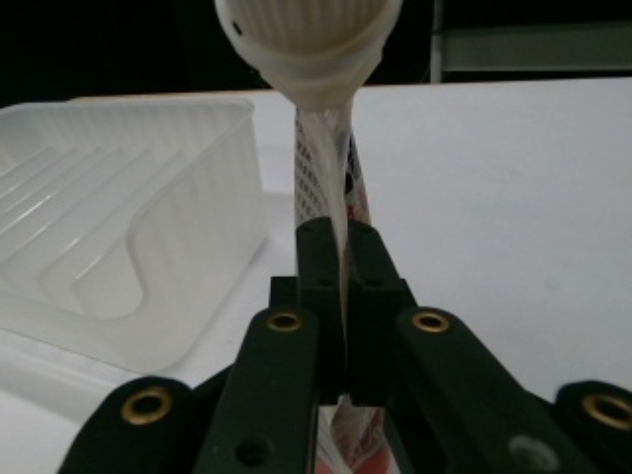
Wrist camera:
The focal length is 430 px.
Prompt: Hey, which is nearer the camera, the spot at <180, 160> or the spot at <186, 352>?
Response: the spot at <186, 352>

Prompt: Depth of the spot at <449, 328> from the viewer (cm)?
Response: around 7.0 centimeters

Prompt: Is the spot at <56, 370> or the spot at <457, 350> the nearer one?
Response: the spot at <457, 350>

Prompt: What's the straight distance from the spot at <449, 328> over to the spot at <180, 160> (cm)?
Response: around 24.7 centimeters

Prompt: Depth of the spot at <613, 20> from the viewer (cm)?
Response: around 136.5 centimeters

